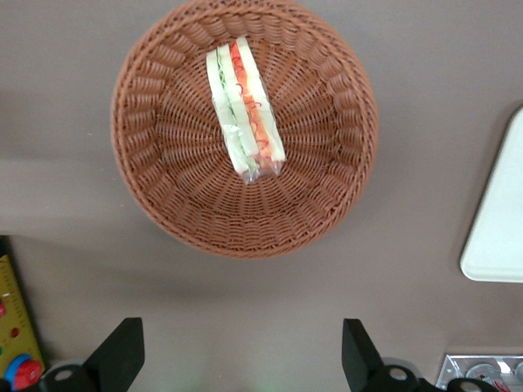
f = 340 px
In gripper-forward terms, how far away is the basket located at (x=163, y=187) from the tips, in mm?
approximately 276 millimeters
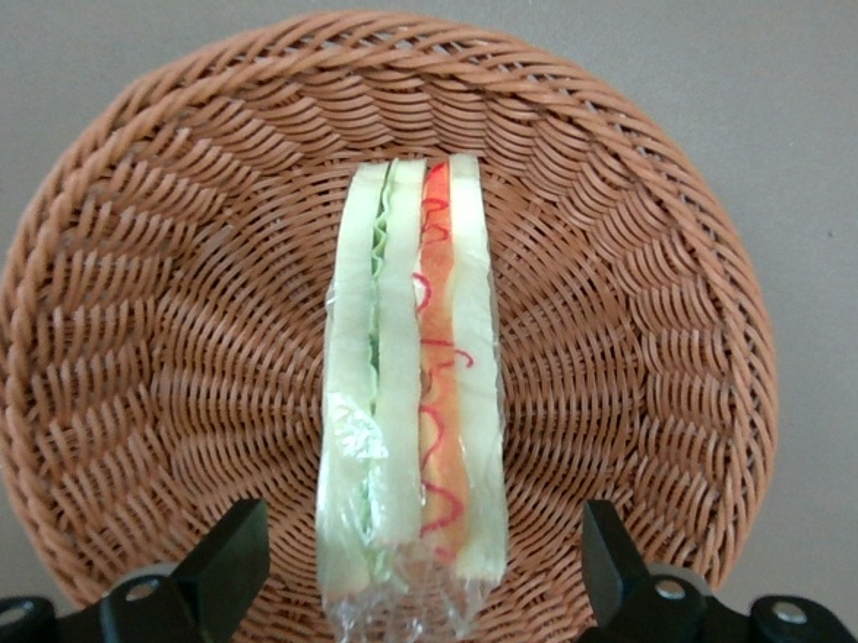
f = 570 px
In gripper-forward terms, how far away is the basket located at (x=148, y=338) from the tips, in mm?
approximately 92 millimeters
